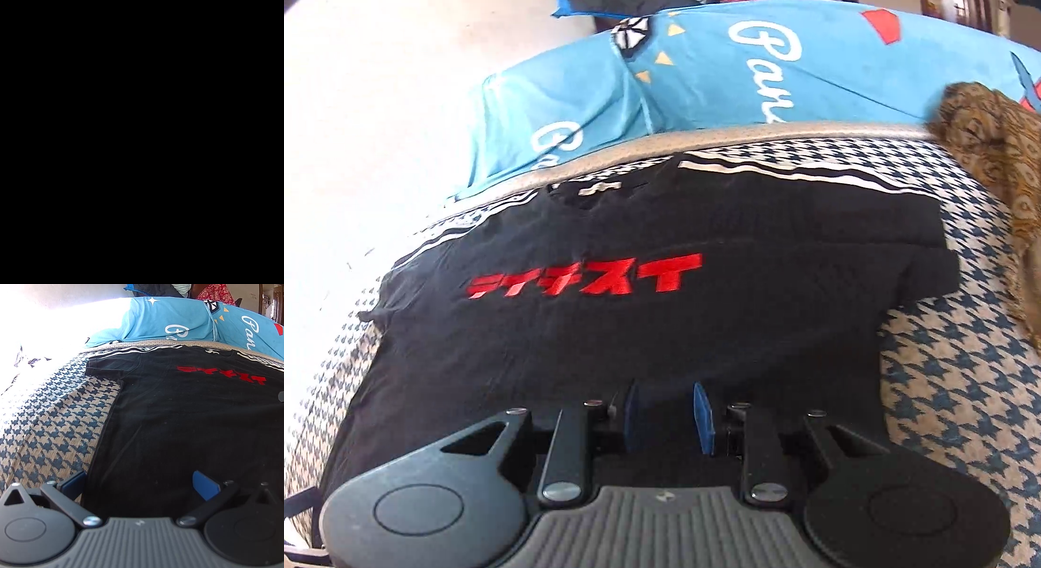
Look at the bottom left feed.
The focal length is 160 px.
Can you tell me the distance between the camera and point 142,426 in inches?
7.45

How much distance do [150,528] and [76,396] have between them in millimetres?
250

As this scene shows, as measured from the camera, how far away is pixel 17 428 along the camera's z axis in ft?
0.640

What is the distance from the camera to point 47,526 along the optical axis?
4.8cm

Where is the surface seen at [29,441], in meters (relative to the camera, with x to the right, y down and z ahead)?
(-0.147, 0.019, 0.175)

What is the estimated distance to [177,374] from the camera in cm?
29.4

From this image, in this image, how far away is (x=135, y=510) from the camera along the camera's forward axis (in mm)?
119

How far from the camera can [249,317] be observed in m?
0.396

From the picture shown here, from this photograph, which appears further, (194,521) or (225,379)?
(225,379)

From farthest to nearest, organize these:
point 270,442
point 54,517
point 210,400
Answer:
point 210,400 > point 270,442 > point 54,517

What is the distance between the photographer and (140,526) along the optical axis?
2.17 inches

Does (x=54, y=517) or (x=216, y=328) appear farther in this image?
(x=216, y=328)

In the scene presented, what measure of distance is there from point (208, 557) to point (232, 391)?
0.896 feet

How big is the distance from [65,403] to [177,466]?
19.7 centimetres

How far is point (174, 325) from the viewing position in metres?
0.444

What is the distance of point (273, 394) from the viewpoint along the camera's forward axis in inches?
9.73

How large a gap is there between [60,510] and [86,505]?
63mm

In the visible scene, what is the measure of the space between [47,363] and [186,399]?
1.366ft

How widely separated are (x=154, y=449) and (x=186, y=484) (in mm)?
49

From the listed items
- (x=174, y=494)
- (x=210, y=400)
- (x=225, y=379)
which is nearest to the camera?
(x=174, y=494)

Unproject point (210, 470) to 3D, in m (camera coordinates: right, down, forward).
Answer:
(0.066, 0.042, 0.143)

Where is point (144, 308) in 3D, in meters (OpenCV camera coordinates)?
(0.011, -0.376, 0.420)

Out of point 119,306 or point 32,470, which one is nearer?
point 32,470
